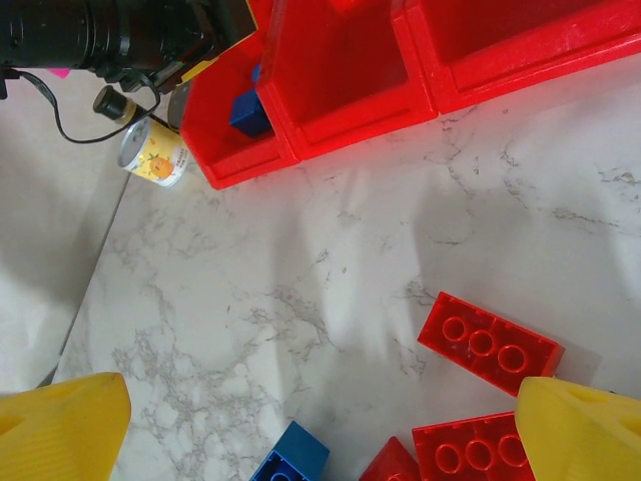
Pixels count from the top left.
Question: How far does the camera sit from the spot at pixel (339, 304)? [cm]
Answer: 29 cm or so.

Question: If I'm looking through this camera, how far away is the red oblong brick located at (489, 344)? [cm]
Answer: It's 20 cm away.

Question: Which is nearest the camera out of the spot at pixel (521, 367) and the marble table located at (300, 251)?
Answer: The spot at pixel (521, 367), it seems.

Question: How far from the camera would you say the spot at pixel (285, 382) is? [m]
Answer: About 0.30 m from the camera.

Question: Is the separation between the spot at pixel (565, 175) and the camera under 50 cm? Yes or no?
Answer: yes

